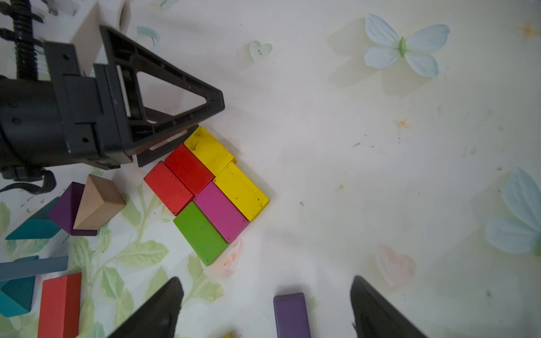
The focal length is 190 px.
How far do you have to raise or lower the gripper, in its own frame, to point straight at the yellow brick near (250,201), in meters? Shift 0.024 meters down.
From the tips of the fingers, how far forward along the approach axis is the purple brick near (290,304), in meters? I'd say 0.045 meters.
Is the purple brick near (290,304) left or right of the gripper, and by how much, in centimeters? Around 2.2 centimeters to the right.
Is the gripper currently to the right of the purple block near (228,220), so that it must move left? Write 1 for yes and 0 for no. 1
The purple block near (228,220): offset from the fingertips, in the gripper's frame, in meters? Move 0.040 meters to the left, 0.039 meters down and 0.096 meters forward.
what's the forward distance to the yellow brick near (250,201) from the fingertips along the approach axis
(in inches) 4.2 inches from the fingertips.
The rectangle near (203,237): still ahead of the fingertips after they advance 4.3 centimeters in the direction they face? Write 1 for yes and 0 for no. 1
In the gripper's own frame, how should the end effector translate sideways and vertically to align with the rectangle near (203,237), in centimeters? To center the rectangle near (203,237) on the tool axis, the gripper moves 6.6 centimeters to the left and 5.3 centimeters down.
